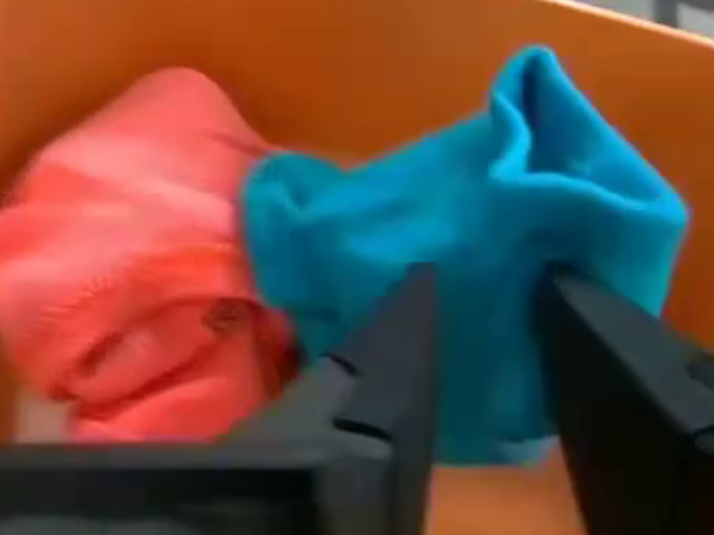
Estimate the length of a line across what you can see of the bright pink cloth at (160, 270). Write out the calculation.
True span: about 5.6 cm
Opposite edges: (18, 375), (238, 213)
Span in pixels = sqrt((238 - 18)^2 + (375 - 213)^2) = 273 px
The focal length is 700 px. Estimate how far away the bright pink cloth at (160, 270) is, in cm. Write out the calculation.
Depth = focal length * true span / span in pixels = 700 * 5.6 / 273 = 14.4 cm
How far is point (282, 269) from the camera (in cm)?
13.4
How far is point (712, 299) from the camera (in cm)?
18.3
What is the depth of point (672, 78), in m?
0.176
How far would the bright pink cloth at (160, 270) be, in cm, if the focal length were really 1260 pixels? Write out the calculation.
Depth = focal length * true span / span in pixels = 1260 * 5.6 / 273 = 25.8 cm
